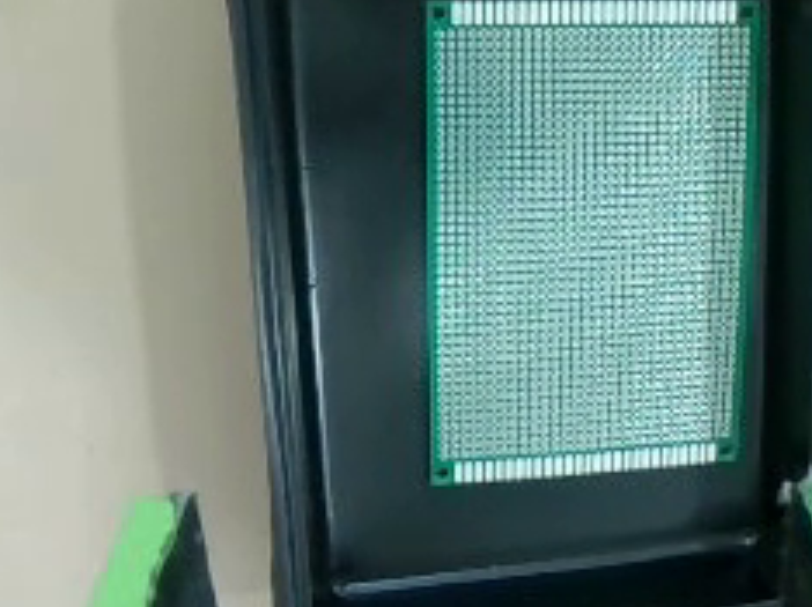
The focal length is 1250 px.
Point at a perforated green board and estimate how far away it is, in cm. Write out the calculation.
Position in the image: (591, 126)
Opposite edges: (593, 1), (593, 473)
Size in the image = 473 - 1 = 472 px
True size ≈ 11.8 cm
Distance = focal length × true size / size in the image = 1250 × 11.8 / 472 = 31.2 cm
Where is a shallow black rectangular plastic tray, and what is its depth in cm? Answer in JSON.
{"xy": [407, 580], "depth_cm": 30.7}
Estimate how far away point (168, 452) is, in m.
0.295
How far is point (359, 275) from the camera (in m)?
0.289
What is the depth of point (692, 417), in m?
0.310
